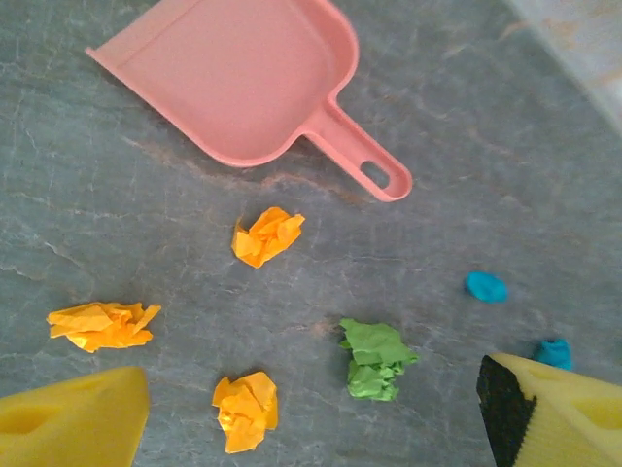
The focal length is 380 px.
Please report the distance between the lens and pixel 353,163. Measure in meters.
Roughly 0.260 meters from the viewpoint.
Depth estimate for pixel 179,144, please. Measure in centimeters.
Its depth is about 25.2 centimeters.
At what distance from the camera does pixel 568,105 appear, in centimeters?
The depth is 37.3 centimeters.
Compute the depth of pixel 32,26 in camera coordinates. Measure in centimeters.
Roughly 22.6 centimeters.
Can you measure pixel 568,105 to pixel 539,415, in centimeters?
Roughly 40.6 centimeters.
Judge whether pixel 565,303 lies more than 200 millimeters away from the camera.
yep
